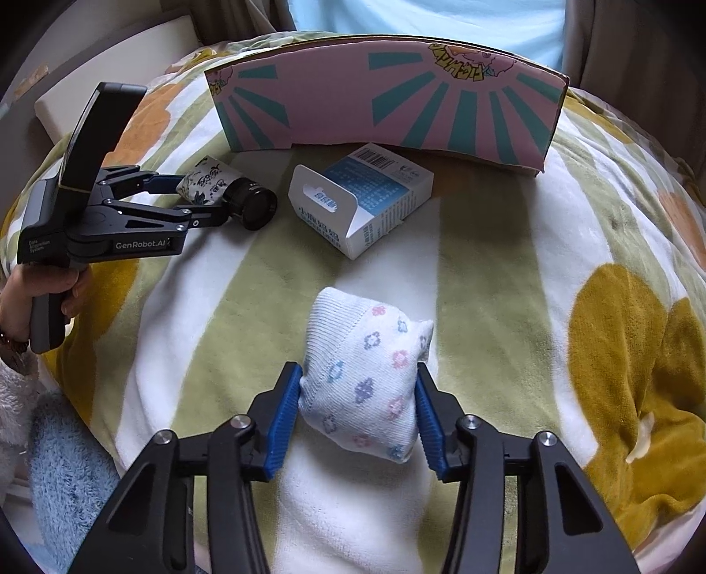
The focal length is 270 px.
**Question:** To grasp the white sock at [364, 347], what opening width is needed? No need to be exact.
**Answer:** 5 cm wide.

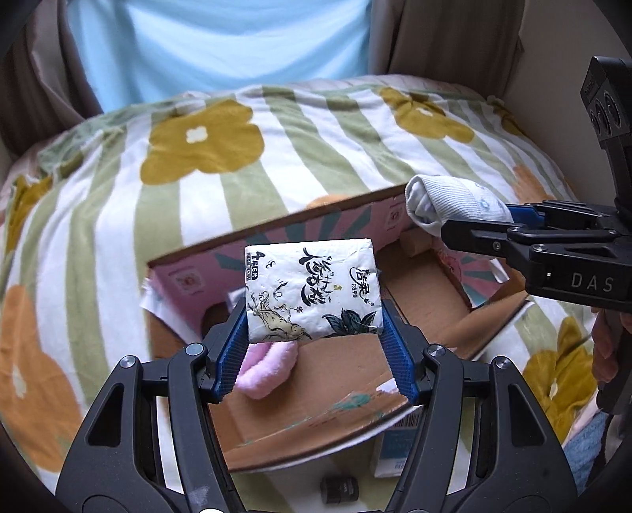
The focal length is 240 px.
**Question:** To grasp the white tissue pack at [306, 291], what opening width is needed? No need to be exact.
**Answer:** 6 cm wide.

